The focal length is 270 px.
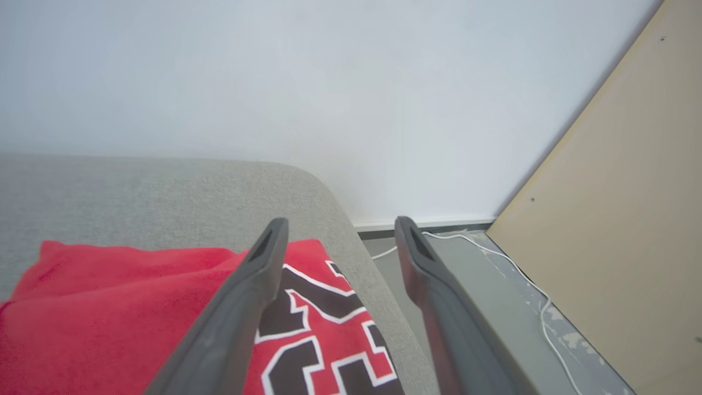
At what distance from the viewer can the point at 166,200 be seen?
22.7 cm

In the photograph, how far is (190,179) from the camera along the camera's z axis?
0.848 ft

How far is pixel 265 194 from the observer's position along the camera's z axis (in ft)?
0.963

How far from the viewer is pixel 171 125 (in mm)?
380

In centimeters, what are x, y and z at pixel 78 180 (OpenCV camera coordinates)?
(-21.4, -1.3, 20.6)

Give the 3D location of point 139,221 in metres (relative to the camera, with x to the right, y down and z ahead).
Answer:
(-0.159, 0.020, 0.201)

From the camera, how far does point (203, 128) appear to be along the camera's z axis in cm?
39.7

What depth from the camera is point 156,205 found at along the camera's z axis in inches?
8.59

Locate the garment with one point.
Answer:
[109, 306]

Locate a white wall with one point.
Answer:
(274, 82)

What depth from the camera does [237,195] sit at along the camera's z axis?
0.272 meters

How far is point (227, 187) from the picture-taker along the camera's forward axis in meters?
0.273

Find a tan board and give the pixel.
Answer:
[620, 192]

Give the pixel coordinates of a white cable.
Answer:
[520,274]
